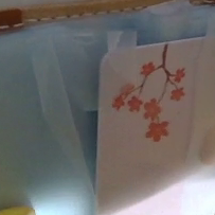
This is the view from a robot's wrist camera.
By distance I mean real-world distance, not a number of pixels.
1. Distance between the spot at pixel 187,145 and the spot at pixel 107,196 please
I'd say 2.5 centimeters.
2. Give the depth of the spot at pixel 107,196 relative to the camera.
10.6 centimeters.
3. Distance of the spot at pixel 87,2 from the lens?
8.6 centimeters from the camera.
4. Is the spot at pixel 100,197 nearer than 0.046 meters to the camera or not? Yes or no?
No.
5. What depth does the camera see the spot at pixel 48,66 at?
It's roughly 8.8 centimeters from the lens.
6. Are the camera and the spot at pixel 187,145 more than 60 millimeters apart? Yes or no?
Yes.
